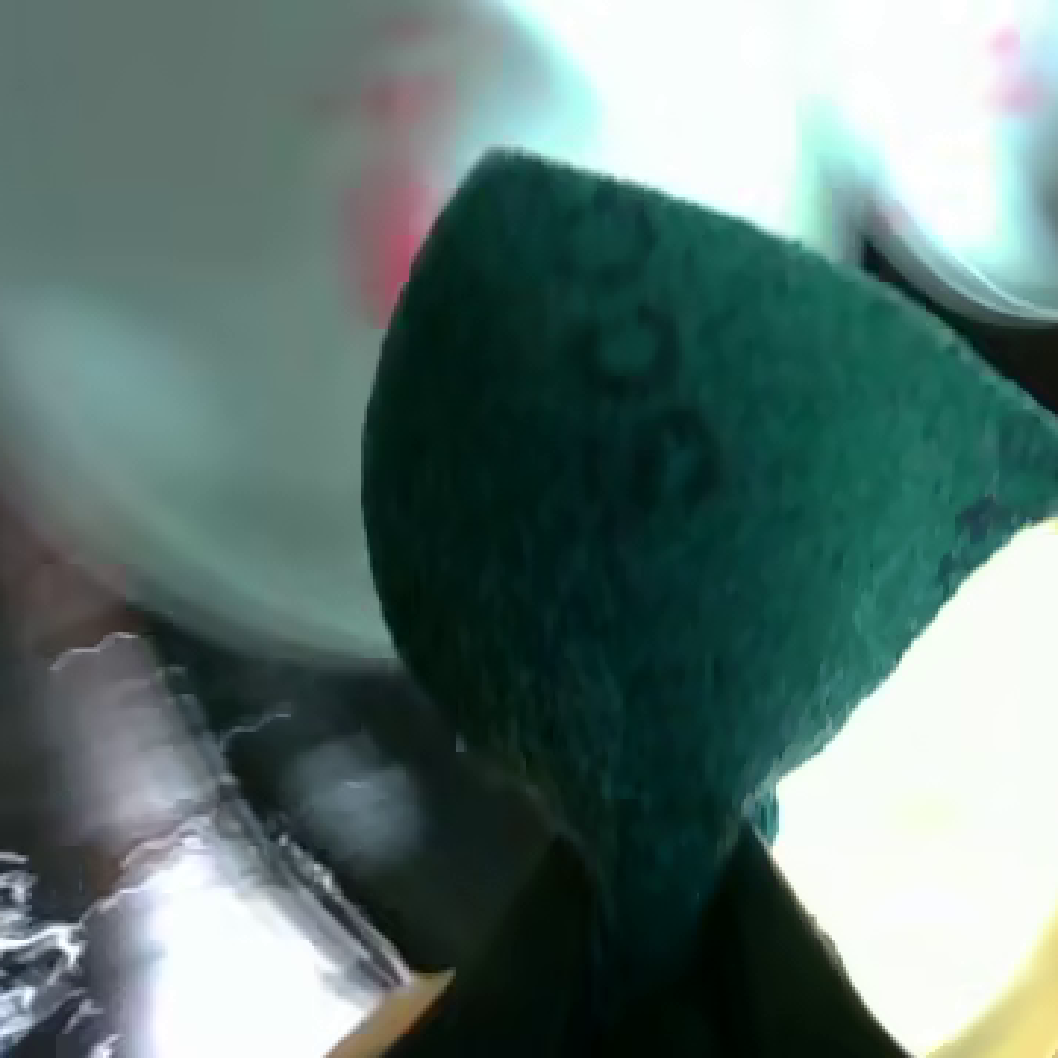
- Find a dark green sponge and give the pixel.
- (674, 504)
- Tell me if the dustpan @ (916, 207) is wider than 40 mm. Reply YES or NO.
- The camera can't see the dustpan from here.
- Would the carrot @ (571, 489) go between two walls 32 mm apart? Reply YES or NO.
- No carrot in view, so I can't say.
